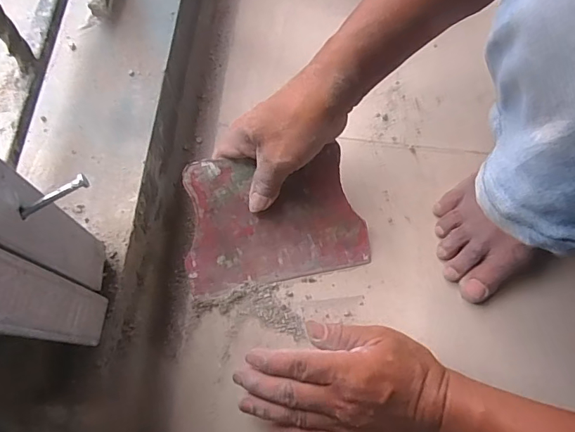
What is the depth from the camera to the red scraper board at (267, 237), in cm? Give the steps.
Edge pixels: (184, 262), (366, 223)
True size across the line of sight ≈ 17.1 cm
Apparent size = √((366 - 184)² + (262 - 223)²) = 186 px
Focal length ≈ 450 px
Distance from the camera = focal length × true size / apparent size = 450 × 17.1 / 186 = 41.4 cm
